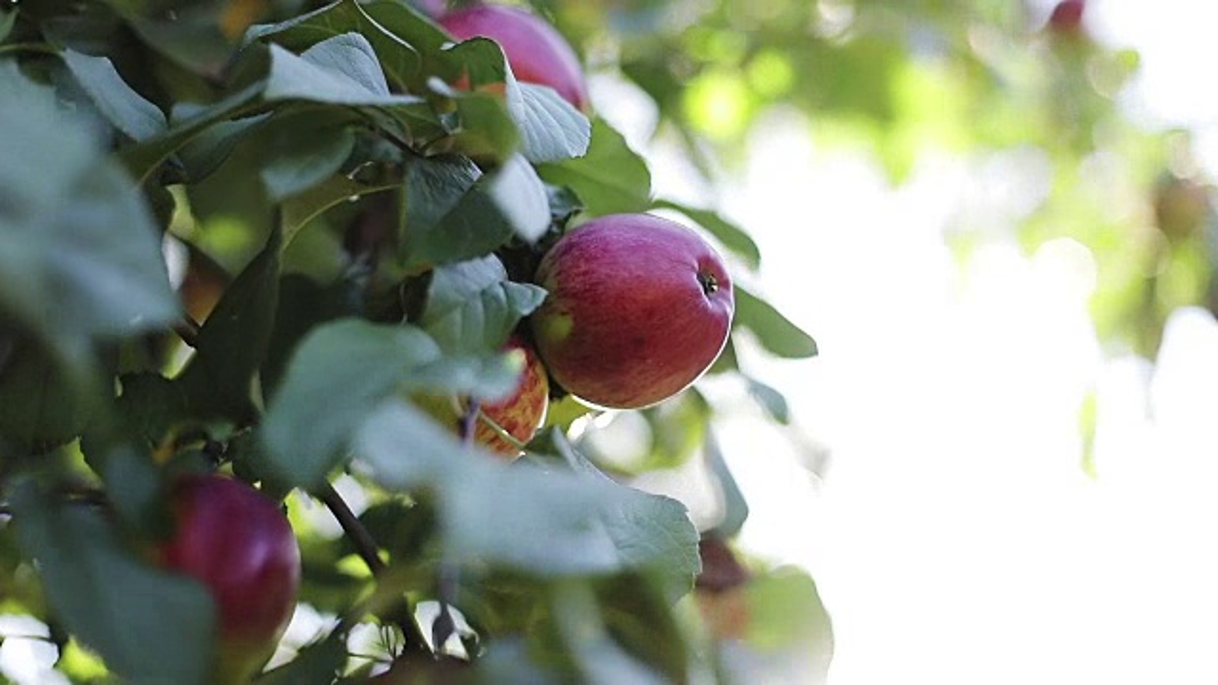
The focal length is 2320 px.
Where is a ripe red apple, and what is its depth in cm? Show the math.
Pixel: (630, 311)
Endpoints: (545, 362), (718, 255)
Apparent size = √((718 - 545)² + (362 - 255)²) = 203 px
Actual size ≈ 7.0 cm
Depth = focal length · actual size / apparent size = 2320 · 7.0 / 203 = 80.0 cm
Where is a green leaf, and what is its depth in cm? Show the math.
Pixel: (528, 505)
Endpoints: (356, 444), (699, 562)
Apparent size = √((699 - 356)² + (562 - 444)²) = 363 px
Actual size ≈ 9.3 cm
Depth = focal length · actual size / apparent size = 2320 · 9.3 / 363 = 59.4 cm
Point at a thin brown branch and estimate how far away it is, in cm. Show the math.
Pixel: (373, 562)
Endpoints: (326, 484), (427, 653)
Apparent size = √((427 - 326)² + (653 - 484)²) = 197 px
Actual size ≈ 6.6 cm
Depth = focal length · actual size / apparent size = 2320 · 6.6 / 197 = 77.7 cm
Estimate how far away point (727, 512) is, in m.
1.007
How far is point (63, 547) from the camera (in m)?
0.672
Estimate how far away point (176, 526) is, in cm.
71.7
